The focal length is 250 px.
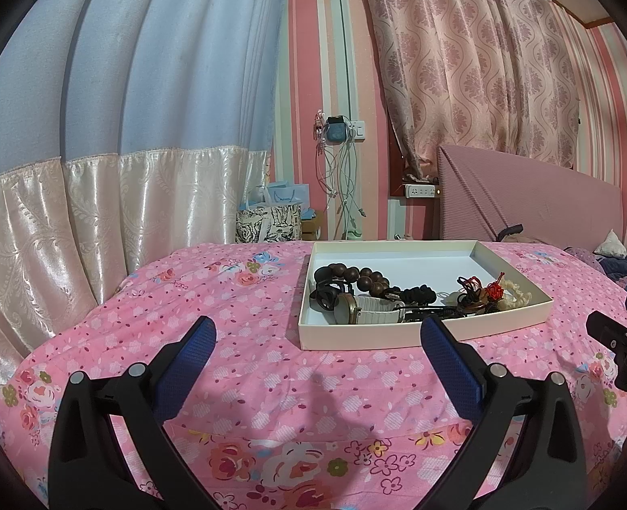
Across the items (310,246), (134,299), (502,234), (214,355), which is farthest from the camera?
(502,234)

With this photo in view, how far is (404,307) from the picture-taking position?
0.250m

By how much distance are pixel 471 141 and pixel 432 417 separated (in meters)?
1.266

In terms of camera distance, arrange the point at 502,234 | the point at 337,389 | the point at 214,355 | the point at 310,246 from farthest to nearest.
the point at 502,234
the point at 310,246
the point at 214,355
the point at 337,389

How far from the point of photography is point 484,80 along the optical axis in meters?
0.800

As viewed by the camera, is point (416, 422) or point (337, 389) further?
point (337, 389)

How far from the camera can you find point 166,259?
0.463 metres

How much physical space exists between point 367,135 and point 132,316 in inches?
43.48

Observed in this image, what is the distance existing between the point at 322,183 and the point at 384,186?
0.951 ft

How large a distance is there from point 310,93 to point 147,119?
0.844m

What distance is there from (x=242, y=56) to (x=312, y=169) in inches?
25.74

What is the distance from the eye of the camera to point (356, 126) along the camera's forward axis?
3.296ft

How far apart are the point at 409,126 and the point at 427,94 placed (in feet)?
0.669

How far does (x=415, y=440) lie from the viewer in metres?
0.132

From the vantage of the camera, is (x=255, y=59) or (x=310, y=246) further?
(x=255, y=59)

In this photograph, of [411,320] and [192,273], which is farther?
[192,273]

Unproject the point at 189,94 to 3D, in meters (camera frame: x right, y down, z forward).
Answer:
(-0.305, -0.388, 0.457)

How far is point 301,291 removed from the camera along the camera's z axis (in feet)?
1.157

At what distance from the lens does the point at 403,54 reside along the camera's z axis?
814 mm

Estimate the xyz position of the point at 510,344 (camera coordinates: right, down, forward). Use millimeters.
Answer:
(220, 102, 201)

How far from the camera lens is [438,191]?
102.2 centimetres

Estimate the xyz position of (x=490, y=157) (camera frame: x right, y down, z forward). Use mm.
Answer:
(859, -467, 917)

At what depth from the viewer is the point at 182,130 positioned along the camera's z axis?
47.9cm
